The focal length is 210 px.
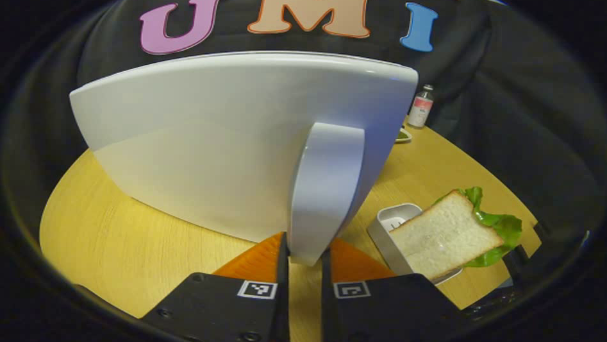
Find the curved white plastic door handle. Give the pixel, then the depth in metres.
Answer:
(325, 191), 0.085 metres

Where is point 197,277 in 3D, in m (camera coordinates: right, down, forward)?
(-0.049, 0.056, 0.073)

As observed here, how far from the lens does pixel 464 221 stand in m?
0.166

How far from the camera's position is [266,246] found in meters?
0.126

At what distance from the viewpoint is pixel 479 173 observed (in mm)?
408

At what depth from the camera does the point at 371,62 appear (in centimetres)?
7.5

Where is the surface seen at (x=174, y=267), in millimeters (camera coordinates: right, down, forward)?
(-169, 145, 199)

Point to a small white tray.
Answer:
(389, 226)

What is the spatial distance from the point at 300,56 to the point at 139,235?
0.324 meters

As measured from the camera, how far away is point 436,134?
594mm

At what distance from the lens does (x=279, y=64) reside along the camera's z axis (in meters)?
0.080

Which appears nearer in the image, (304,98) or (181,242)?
(304,98)

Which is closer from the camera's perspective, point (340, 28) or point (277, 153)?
point (277, 153)

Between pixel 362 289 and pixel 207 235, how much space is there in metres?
0.242

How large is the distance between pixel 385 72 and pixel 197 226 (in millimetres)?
300

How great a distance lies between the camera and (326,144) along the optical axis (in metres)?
0.089

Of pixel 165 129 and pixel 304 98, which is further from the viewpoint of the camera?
pixel 165 129

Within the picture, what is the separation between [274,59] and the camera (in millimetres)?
79
